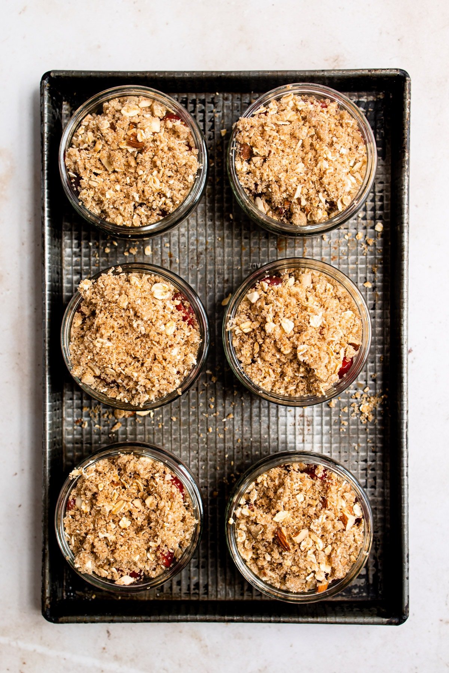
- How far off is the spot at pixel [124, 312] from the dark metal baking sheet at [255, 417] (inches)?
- The actual distance between the dark metal baking sheet at [255, 417] and the spot at pixel [124, 312] is close to 4.5 in.
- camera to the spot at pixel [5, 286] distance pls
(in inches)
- The distance from the camera to the spot at pixel [5, 286] is 18.0 in.
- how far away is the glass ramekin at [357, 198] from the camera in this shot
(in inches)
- From where the picture was taken, the glass ramekin at [357, 198] is about 15.9 in away.
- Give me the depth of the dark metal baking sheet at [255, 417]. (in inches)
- The distance from the camera to the dark metal baking sheet at [255, 417] is 17.2 in.
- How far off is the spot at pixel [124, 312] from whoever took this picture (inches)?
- As far as I can tell, the spot at pixel [124, 312] is 15.5 in from the camera.
